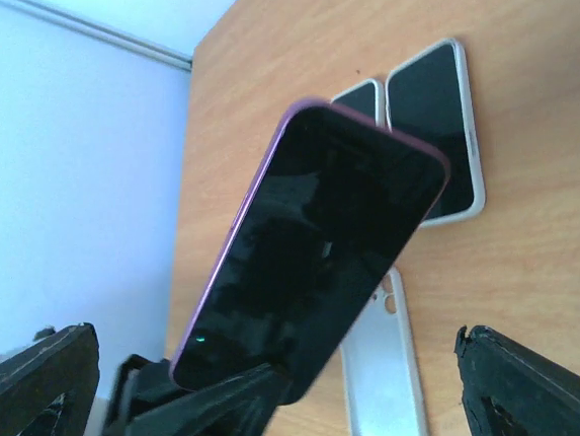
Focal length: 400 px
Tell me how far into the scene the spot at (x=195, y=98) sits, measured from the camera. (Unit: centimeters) about 81.8 centimeters
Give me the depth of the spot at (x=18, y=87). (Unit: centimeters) about 71.2 centimeters
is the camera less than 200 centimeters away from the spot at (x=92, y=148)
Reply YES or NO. YES
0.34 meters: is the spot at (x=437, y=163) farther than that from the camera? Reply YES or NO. NO
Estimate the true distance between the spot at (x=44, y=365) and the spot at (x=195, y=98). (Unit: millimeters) about 809 millimeters
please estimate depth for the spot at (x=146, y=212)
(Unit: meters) about 0.834 meters
